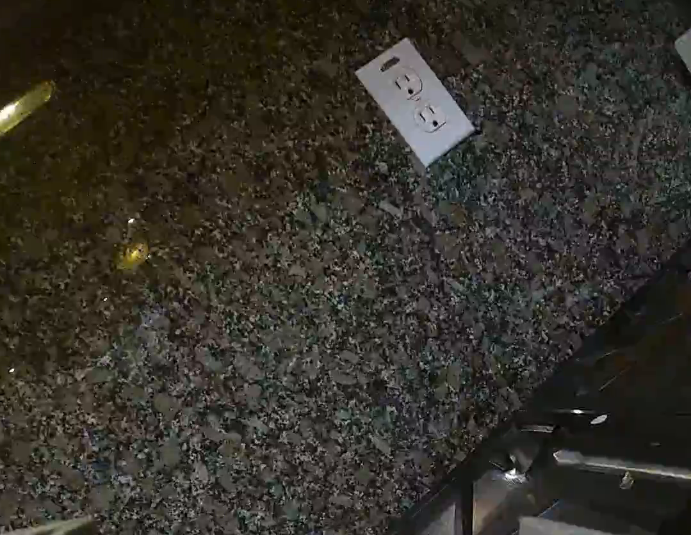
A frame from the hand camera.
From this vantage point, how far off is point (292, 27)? 59.8 cm.
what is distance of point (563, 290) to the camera 63.5 cm.
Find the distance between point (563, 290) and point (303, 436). 30.1 cm.
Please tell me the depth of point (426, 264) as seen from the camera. 59.9 cm.
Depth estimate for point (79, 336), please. 50.4 cm.
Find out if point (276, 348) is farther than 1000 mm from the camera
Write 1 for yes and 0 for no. 0
